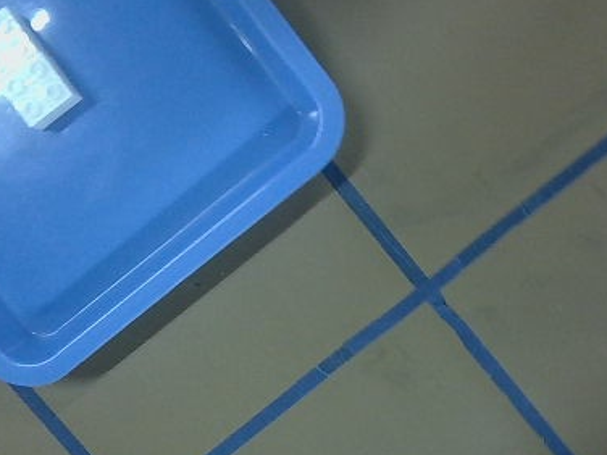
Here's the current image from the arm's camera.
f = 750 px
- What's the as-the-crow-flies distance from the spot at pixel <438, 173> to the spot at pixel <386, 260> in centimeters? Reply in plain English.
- About 6.2 centimeters.
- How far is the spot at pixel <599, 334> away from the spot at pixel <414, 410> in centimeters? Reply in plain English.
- It comes to 12.6 centimeters.
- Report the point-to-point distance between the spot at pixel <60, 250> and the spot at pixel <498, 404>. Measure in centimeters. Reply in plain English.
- The distance is about 29.1 centimeters.
